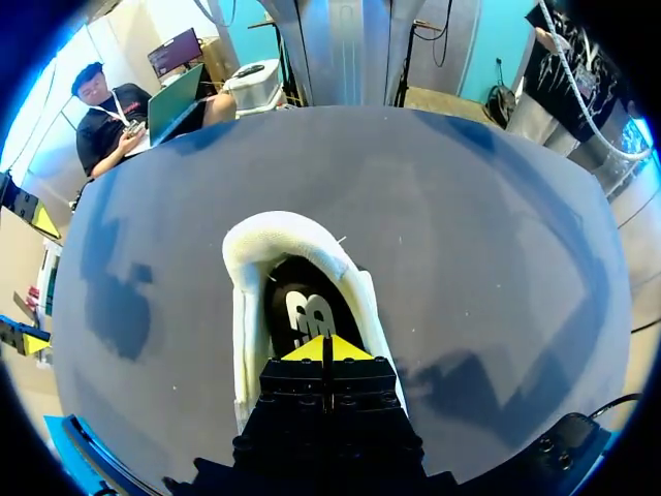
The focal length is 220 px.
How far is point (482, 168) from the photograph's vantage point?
22.6 cm

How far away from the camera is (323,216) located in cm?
21.4

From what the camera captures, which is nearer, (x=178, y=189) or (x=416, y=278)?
(x=416, y=278)

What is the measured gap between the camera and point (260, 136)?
27.1 centimetres

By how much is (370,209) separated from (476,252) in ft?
0.40

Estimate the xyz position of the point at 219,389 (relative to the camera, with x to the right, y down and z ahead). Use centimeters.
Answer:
(-10.4, 12.9, 15.8)

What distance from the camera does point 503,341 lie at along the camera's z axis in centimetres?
15.1

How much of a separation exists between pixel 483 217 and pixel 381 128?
0.18m

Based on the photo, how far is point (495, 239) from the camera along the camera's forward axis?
190mm

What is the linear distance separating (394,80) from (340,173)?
0.56m

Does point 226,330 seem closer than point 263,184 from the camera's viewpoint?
Yes

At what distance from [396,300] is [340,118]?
0.26 meters

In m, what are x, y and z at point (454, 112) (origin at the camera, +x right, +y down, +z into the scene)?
(1.122, -1.252, 1.407)

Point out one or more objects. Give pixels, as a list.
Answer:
- dark insole [297, 308]

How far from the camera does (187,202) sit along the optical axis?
24.1 cm

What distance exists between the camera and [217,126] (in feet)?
0.98

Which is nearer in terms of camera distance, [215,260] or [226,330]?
[226,330]

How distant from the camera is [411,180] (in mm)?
223
